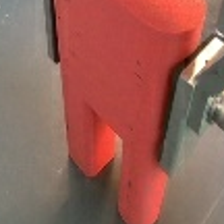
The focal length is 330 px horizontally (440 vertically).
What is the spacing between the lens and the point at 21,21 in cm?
26.6

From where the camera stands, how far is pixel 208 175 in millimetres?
196

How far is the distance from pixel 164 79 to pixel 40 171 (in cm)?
10.4

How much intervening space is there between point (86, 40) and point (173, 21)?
0.143 ft

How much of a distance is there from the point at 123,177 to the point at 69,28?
0.197 feet

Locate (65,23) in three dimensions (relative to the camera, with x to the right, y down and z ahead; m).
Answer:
(-0.021, -0.029, 0.147)

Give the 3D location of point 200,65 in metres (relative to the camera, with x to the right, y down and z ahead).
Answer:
(0.029, -0.011, 0.110)

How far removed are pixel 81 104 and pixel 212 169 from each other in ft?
0.29

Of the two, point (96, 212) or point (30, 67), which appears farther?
point (30, 67)

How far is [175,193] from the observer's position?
0.620 feet

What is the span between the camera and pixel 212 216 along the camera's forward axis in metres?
0.18

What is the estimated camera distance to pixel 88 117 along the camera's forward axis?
0.562ft

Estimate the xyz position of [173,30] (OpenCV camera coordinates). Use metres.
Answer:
(0.020, -0.019, 0.108)

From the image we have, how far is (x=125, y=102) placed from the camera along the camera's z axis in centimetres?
13.7

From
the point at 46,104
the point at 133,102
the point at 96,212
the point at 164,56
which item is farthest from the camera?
the point at 46,104

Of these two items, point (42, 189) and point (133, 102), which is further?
point (42, 189)

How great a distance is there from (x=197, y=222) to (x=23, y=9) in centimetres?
18.9

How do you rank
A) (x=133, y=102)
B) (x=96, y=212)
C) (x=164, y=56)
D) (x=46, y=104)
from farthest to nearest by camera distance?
(x=46, y=104) → (x=96, y=212) → (x=133, y=102) → (x=164, y=56)

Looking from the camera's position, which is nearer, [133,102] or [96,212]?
[133,102]

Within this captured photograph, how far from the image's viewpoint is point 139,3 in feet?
0.38

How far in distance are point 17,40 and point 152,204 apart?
15.1 centimetres

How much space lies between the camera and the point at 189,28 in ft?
0.36

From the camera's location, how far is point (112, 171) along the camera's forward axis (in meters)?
0.20
